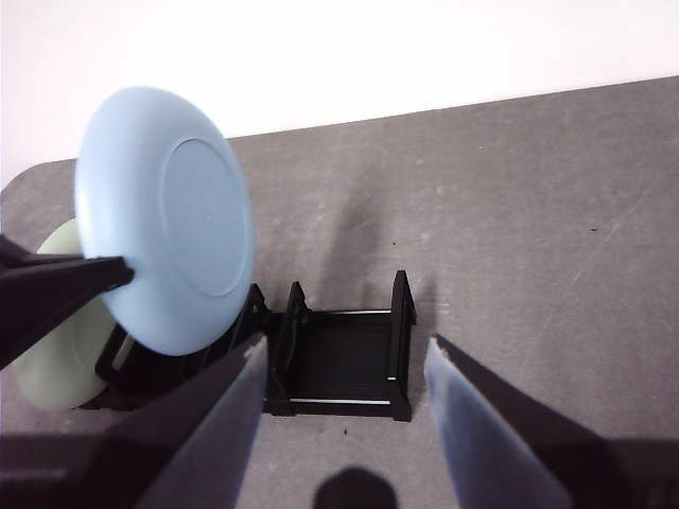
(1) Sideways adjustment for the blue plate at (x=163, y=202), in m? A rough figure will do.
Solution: 0.11 m to the left
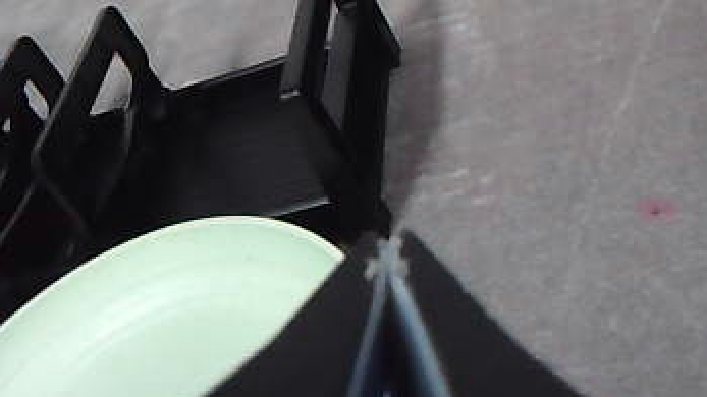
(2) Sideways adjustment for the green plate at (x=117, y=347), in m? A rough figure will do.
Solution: 0.10 m to the left
